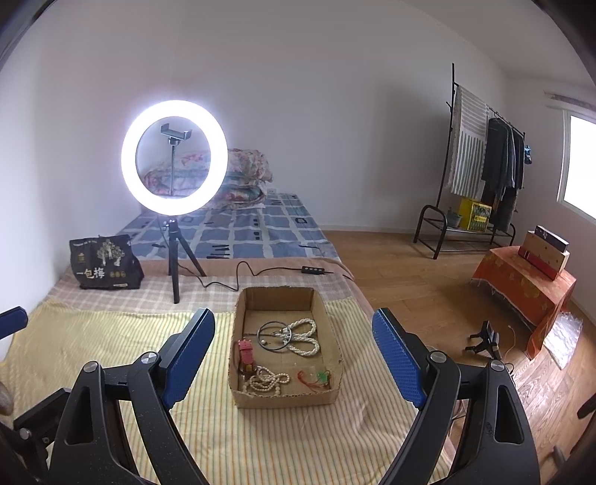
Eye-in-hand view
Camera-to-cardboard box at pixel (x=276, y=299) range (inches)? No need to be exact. Somewhere near 20 inches.
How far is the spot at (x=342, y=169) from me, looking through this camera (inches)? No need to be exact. Roughly 68 inches.
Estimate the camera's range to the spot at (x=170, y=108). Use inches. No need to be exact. 14 inches, roughly.
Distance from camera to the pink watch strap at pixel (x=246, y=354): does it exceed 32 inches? No.
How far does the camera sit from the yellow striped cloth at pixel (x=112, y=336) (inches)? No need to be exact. 14 inches from the camera.
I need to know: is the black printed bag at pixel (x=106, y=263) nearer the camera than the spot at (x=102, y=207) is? Yes.
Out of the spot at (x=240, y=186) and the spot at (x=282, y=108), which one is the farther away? Farther: the spot at (x=282, y=108)
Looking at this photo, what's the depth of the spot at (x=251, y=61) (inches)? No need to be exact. Maybe 49 inches.
